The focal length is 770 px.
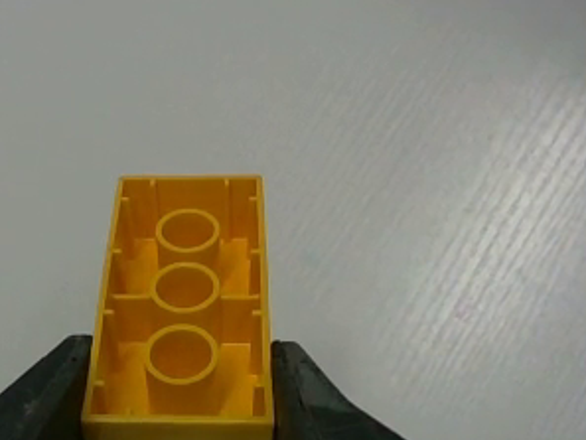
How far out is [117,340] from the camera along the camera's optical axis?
14.5cm

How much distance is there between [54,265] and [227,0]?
0.514ft

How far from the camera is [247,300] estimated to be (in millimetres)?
148

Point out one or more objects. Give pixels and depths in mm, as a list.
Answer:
- yellow lego (182, 332): 140 mm

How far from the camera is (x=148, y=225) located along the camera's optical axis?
169mm

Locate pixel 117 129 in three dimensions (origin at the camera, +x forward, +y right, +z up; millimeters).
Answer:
(382, -88, 45)

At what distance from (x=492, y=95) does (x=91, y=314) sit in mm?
208

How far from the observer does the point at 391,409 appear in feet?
1.06

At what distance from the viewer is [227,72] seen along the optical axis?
37.9 cm

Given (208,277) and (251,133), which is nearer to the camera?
(208,277)

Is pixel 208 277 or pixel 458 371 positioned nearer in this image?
pixel 208 277

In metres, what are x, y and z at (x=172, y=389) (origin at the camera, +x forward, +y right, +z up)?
(0.131, -0.021, -0.029)

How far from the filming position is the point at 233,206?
17.1cm

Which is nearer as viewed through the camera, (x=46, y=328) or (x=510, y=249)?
(x=510, y=249)

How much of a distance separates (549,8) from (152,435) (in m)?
0.30

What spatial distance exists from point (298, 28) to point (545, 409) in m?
0.20

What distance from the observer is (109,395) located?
0.13 metres

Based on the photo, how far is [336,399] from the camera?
0.365 ft
